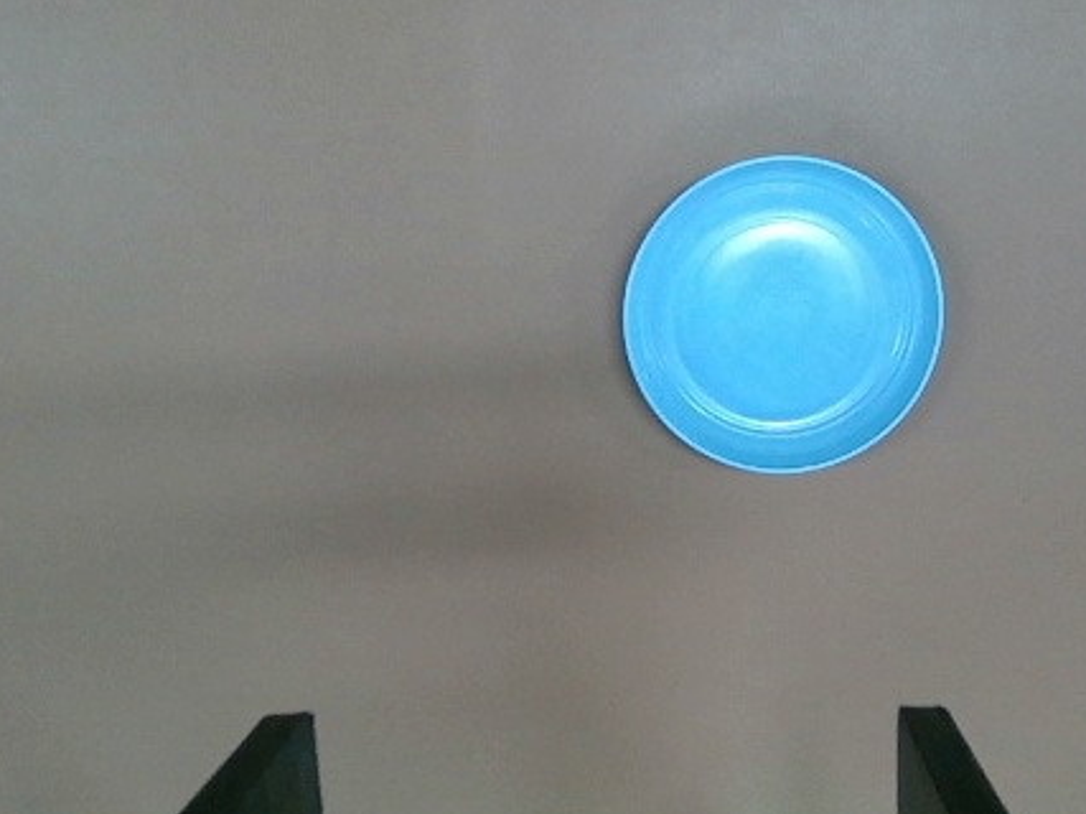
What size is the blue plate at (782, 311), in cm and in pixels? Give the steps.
Real size ≈ 19.7 cm
Edges: (624, 314), (942, 314)
Size in the image = 942 - 624 = 318 px
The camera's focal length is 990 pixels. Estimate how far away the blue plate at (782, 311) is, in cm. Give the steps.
Distance = focal length · real size / size in the image = 990 · 19.7 / 318 = 61.3 cm
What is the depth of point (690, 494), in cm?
65.3
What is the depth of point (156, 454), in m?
0.646
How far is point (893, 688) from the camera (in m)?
0.681
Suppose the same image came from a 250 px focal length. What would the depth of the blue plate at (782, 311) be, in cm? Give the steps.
Distance = focal length · real size / size in the image = 250 · 19.7 / 318 = 15.5 cm
